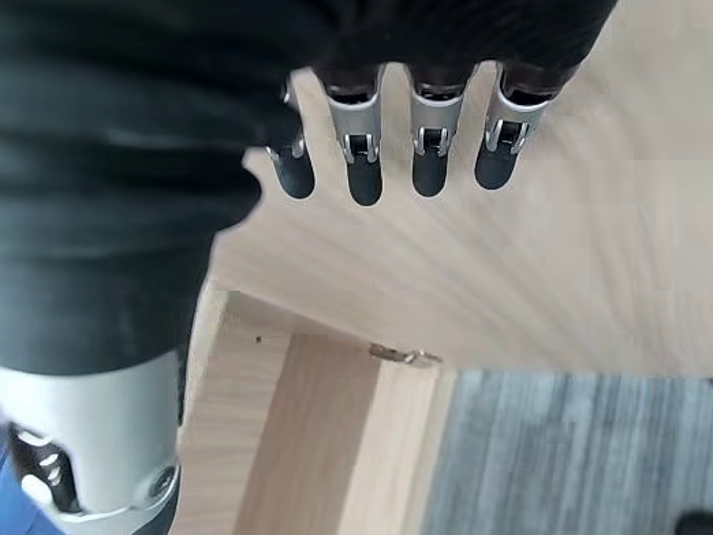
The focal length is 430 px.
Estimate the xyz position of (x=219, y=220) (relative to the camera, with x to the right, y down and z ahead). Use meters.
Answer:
(-0.019, -0.007, 0.061)

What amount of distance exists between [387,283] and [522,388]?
37.0cm

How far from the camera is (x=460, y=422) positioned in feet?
2.05

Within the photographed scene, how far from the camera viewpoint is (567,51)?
0.08 meters

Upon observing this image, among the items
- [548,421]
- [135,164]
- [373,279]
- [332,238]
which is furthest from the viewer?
[548,421]

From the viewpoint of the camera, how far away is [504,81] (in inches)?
4.18

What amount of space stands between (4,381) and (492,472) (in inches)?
25.02

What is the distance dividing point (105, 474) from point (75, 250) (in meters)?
0.04

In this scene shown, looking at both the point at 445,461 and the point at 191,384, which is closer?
the point at 191,384

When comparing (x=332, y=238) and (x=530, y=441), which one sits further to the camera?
(x=530, y=441)

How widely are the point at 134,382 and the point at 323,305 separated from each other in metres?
0.34

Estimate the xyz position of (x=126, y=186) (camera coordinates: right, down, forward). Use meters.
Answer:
(-0.026, -0.009, 0.049)

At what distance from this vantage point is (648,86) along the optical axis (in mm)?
117

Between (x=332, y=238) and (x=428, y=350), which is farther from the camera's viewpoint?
(x=428, y=350)

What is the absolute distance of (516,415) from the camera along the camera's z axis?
0.59 metres

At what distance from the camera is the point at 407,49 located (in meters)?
0.08

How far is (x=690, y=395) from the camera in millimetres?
497

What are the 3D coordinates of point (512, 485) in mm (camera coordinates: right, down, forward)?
(211, 294, 567)

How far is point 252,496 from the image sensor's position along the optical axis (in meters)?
0.71

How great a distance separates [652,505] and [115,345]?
0.62 meters

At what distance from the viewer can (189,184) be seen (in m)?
0.06

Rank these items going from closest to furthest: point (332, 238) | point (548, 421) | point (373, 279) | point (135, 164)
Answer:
point (135, 164), point (332, 238), point (373, 279), point (548, 421)

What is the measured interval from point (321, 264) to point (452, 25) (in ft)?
0.82
